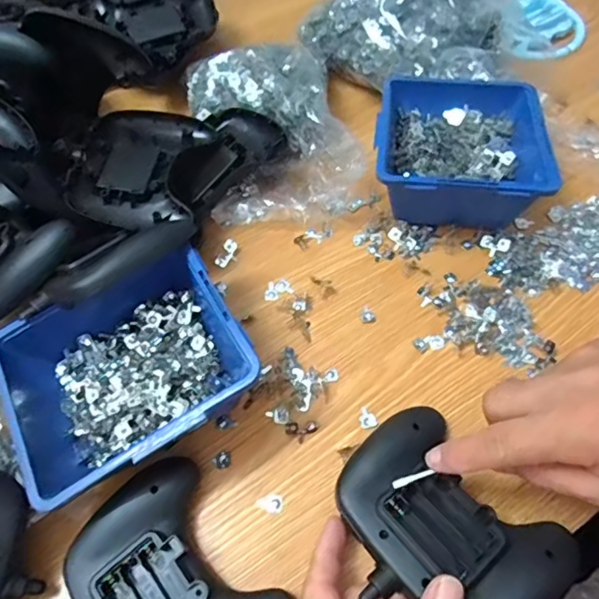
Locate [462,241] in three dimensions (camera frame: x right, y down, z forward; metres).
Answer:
(0.126, -0.045, 0.405)

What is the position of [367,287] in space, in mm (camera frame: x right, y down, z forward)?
(50, -9, 389)

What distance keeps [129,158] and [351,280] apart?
0.632ft

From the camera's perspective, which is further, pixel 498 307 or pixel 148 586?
pixel 498 307

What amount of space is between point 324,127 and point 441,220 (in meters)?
0.116

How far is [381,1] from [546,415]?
14.30 inches

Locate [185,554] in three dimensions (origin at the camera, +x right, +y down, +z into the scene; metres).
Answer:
(-0.061, 0.138, 0.284)

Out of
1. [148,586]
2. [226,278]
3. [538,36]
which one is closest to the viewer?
[148,586]

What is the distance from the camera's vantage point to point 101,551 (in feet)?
0.942

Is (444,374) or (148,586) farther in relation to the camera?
(444,374)

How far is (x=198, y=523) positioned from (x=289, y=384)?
3.94 inches

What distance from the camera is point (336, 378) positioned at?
0.350 meters

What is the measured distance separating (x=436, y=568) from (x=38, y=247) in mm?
299

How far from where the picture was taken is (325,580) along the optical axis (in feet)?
0.854

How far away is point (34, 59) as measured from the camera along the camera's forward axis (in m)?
0.365

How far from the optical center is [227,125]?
43.3 cm

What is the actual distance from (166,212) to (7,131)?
0.146 metres

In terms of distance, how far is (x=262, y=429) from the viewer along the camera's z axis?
0.336 m

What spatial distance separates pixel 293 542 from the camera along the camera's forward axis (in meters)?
0.298

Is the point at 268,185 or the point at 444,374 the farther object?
the point at 268,185

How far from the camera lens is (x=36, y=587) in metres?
0.284

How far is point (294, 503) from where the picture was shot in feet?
1.023

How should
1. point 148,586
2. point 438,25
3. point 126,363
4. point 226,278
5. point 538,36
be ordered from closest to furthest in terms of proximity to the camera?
point 148,586, point 126,363, point 226,278, point 438,25, point 538,36
